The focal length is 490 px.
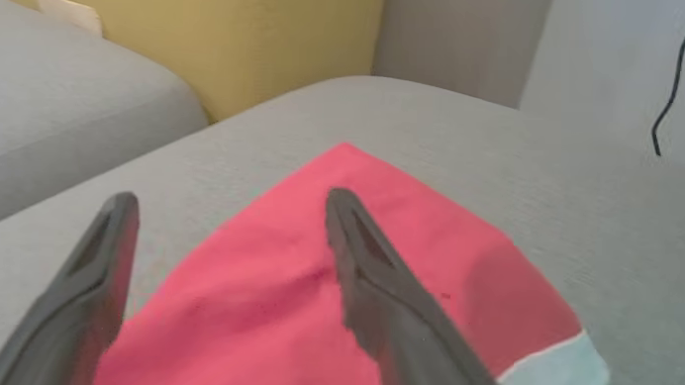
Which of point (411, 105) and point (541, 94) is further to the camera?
point (541, 94)

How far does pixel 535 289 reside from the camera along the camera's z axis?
0.201 meters

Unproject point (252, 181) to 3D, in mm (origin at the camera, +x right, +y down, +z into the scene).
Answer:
(-67, -8, 359)

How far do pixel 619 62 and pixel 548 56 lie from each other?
10.8cm

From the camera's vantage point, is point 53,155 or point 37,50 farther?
point 37,50

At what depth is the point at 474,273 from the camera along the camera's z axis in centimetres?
18.4

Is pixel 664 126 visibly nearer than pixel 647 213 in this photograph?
No

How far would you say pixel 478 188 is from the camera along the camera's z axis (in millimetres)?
394

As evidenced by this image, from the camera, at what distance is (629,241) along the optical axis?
0.370 m

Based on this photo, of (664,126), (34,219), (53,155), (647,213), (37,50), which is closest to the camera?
(34,219)

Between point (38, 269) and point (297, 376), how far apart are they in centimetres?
19.3

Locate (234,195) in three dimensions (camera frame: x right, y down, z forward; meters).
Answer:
(-0.077, 0.002, 0.339)

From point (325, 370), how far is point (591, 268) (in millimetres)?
238

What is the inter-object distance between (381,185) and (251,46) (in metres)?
0.477

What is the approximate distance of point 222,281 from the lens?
0.171 meters

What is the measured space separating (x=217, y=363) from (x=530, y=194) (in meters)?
0.305

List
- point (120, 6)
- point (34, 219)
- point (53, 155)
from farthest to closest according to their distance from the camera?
point (120, 6), point (53, 155), point (34, 219)

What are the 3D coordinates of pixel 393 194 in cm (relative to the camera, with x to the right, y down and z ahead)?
(1.9, 0.1, 20.0)

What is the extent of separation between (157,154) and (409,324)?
1.237 ft

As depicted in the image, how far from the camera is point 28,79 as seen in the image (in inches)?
20.19

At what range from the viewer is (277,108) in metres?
0.514

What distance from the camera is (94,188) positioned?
351mm

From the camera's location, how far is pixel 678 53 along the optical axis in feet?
2.828
